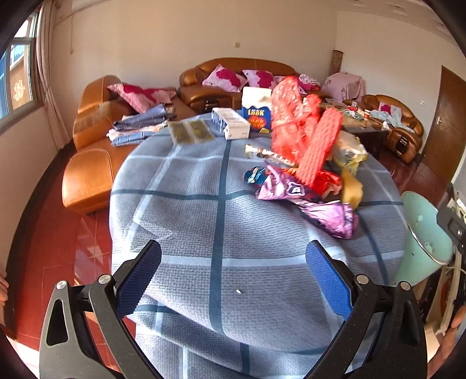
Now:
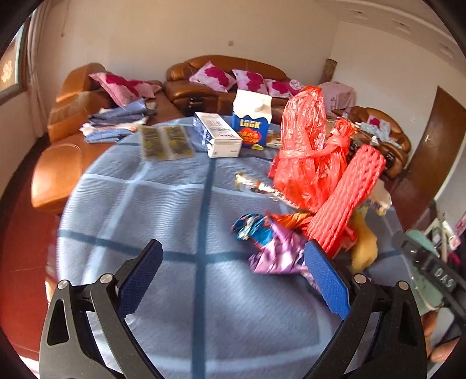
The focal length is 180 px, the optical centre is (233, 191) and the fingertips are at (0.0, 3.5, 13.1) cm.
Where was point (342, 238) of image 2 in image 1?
[329, 184]
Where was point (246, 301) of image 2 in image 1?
[253, 220]
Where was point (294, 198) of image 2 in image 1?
[288, 156]
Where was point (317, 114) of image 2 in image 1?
[294, 94]
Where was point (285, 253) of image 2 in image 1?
[278, 184]
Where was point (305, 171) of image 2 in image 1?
[290, 133]
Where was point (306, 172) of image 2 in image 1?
[291, 134]
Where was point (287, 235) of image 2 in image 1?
[278, 171]
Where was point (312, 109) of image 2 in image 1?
[290, 91]
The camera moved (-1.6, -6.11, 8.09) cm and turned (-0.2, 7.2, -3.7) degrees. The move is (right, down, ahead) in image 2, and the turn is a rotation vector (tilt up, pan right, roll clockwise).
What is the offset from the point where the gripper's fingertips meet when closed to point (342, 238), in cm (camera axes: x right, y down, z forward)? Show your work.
In image 1: (329, 184)
Lens distortion: too large to triangulate
Depth ≈ 17.7 cm
Right of the camera ≈ 12.8 cm
Down from the camera ≈ 5.5 cm
From the fingertips = (right, down, depth) − fingertips = (12.8, 5.5, 17.7) − (0.0, 3.5, 13.1) = (12.8, 2.0, 4.6) cm
Would the fingertips close on that exact spot? no
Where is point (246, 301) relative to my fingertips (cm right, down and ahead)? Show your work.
In image 1: (253, 220)
Lens distortion: too large to triangulate
Depth ≈ 13.6 cm
Right of the camera ≈ 1.2 cm
Down from the camera ≈ 9.6 cm
From the fingertips = (right, down, depth) − fingertips = (1.2, 9.6, 13.6) − (0.0, 3.5, 13.1) = (1.2, 6.1, 0.5) cm
Would the fingertips close on that exact spot? no
